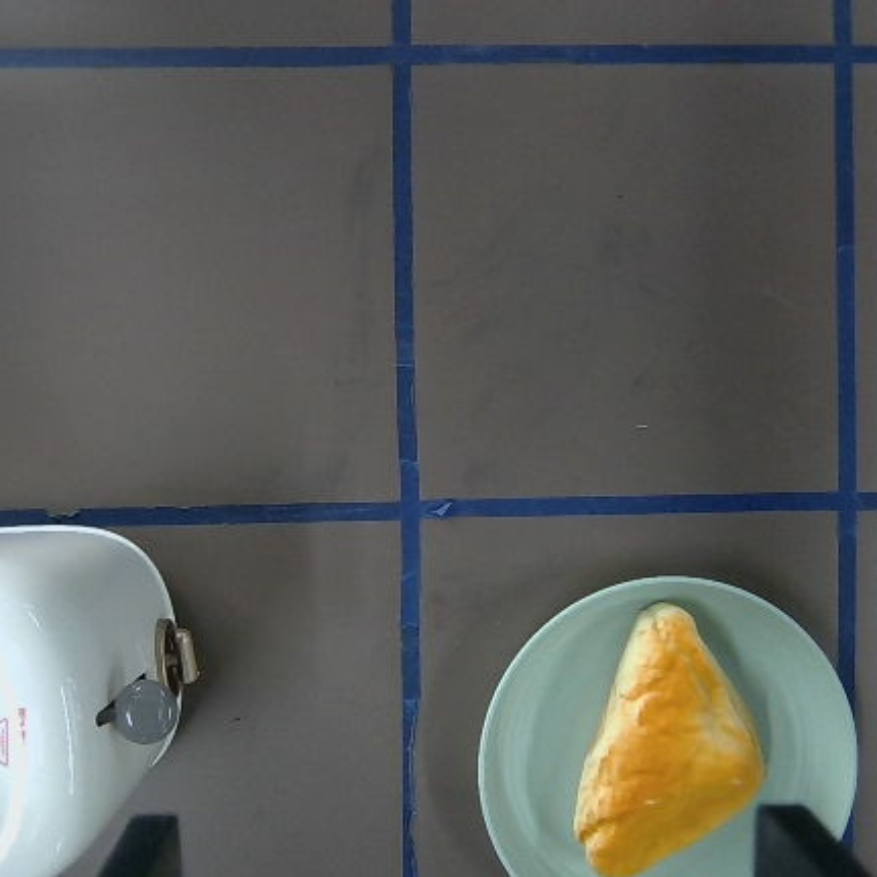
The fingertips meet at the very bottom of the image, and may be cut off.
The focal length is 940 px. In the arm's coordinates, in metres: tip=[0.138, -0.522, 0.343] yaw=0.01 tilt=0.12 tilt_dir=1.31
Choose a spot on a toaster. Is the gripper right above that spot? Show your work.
Toaster: pixel (45, 652)
Going straight down, the gripper lands at: (396, 612)
Error right in the picture ≈ -0.133 m
Error up in the picture ≈ 0.005 m (measured parallel to the ground, though from here the point appears below the landing spot)
Picture right, in the arm's axes = (cos(yaw), sin(yaw)) = (cos(0.01), sin(0.01)) = (1.000, 0.010)
Picture up, in the arm's axes = (-sin(yaw), cos(yaw)) = (-0.010, 1.000)
Move = error right * picture right + error up * picture up = -0.133 * (1.000, 0.010) + 0.005 * (-0.010, 1.000) = (-0.133, 0.004) m
Target = tip + move = (0.138, -0.522) + (-0.133, 0.004) = (0.005, -0.518) m
Length of the move = sqrt((-0.133)^2 + 0.004^2) = 0.133 m
Lined up (within 0.02 m)? 0.133 >= 0.02, so no
